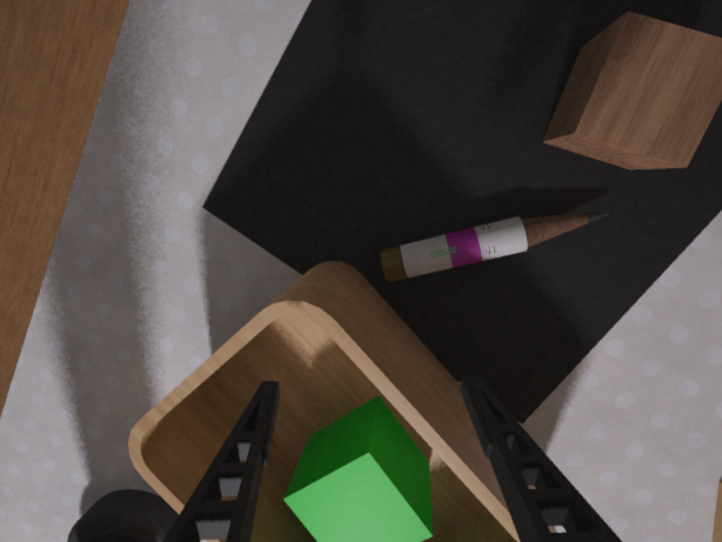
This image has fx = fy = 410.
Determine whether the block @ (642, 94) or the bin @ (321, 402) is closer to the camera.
the block
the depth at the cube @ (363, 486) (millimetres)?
194 millimetres
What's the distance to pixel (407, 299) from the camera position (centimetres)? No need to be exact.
23 centimetres
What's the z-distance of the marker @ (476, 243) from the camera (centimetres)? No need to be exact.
20 centimetres
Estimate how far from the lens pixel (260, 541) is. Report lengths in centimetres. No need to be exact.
20 centimetres
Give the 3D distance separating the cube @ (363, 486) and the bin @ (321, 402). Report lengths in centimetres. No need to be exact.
6 centimetres
